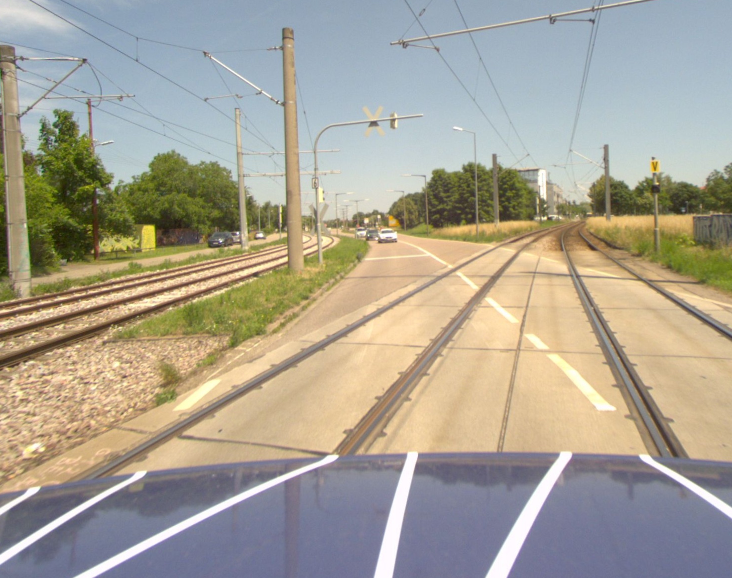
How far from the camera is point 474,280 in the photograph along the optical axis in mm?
13439

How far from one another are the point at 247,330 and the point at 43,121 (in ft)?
96.2

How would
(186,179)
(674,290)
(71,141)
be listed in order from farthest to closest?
(186,179) → (71,141) → (674,290)

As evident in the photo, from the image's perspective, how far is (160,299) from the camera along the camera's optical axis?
13.1 meters

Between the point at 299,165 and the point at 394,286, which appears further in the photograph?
the point at 299,165

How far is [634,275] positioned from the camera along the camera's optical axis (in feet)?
42.6

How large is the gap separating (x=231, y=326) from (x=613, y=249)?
20970 mm

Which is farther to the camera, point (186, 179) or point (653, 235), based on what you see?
point (186, 179)

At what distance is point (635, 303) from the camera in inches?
348

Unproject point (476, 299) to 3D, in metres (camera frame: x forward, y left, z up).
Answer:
(10.37, -2.63, -0.22)

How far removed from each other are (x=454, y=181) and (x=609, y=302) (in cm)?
6802

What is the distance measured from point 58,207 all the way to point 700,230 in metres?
30.6

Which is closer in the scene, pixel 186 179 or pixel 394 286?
pixel 394 286

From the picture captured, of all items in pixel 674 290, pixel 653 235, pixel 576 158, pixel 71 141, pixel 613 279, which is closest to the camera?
pixel 674 290

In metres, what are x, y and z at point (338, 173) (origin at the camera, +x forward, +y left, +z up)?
(35.23, 1.91, 9.14)

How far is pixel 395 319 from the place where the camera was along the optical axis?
25.9ft

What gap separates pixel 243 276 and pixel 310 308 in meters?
9.73

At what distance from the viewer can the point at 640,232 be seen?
19477 millimetres

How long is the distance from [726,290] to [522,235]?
3866 cm

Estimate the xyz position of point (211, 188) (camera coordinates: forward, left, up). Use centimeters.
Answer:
(6986, 2273, 1533)

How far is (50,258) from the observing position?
25722 mm

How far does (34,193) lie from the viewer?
67.4 feet

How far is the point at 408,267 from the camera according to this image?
54.2 ft
